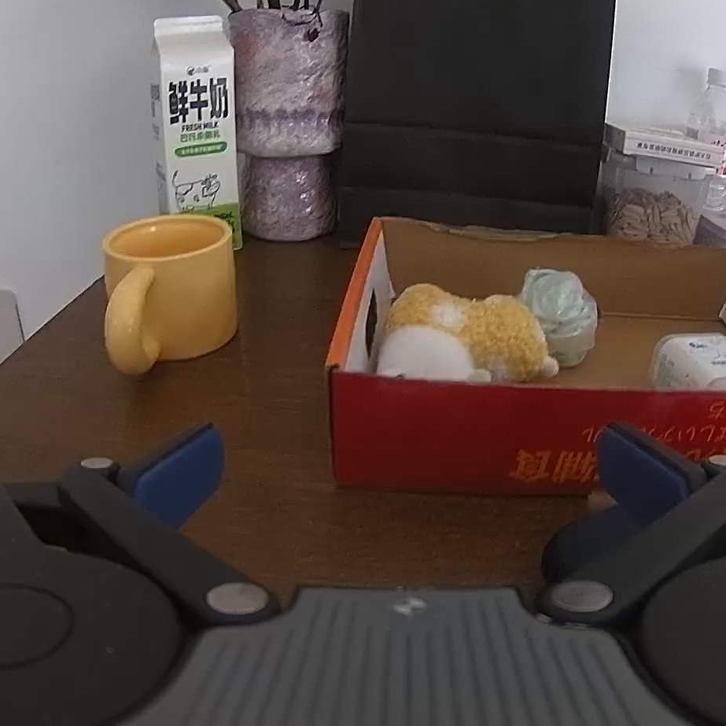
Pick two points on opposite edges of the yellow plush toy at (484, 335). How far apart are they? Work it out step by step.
True span ≈ 10.1 cm
Edge pixels: (386, 321), (547, 345)
Span in pixels = √((547 − 386)² + (345 − 321)²) = 163 px
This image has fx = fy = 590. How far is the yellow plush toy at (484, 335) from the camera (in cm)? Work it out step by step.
Distance = focal length × true span ÷ span in pixels = 590 × 10.1 ÷ 163 = 36.6 cm
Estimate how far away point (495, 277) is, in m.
0.473
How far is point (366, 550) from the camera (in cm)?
24.6
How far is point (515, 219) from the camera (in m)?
0.584
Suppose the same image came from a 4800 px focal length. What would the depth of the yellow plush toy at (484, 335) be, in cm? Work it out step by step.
Distance = focal length × true span ÷ span in pixels = 4800 × 10.1 ÷ 163 = 297.4 cm
